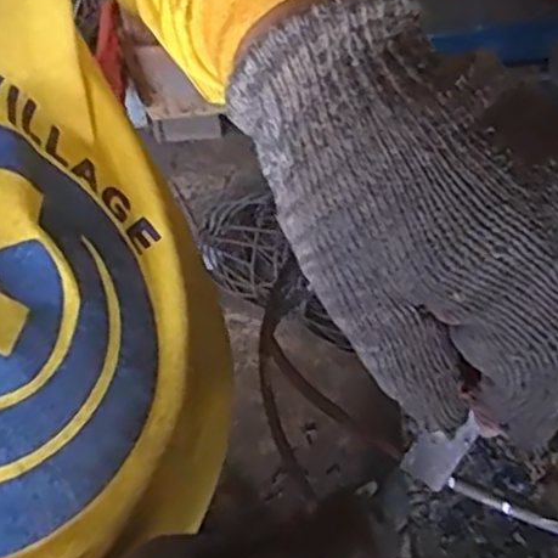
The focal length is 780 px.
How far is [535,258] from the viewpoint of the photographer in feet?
0.68

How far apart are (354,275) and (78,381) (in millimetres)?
99

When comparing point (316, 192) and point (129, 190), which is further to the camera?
point (129, 190)

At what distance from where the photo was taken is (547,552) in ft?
1.09

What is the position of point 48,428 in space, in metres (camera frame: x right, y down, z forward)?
(-0.074, 0.048, 0.254)

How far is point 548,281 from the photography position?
0.682ft

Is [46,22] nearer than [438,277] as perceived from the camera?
No

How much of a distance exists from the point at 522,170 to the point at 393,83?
45mm

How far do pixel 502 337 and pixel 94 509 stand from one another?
150 millimetres

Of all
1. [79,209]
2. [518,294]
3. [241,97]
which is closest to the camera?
[518,294]

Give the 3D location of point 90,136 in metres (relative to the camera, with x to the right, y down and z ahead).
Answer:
(-0.068, -0.052, 0.285)

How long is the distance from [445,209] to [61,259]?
124mm

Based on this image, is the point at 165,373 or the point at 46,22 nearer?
the point at 46,22

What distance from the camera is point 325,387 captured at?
51.13 inches

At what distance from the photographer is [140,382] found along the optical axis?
0.28 m

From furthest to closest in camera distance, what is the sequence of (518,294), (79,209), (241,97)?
(79,209) → (241,97) → (518,294)

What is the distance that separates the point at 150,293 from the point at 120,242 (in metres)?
0.02

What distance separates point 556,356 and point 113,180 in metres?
0.17

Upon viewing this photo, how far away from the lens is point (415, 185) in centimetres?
21.5

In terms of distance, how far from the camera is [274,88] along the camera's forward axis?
0.23m

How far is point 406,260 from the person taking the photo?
0.719 ft

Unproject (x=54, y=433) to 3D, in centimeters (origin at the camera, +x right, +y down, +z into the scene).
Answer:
(-7.2, 5.0, 25.6)

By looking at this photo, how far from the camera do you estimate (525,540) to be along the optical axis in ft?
1.10
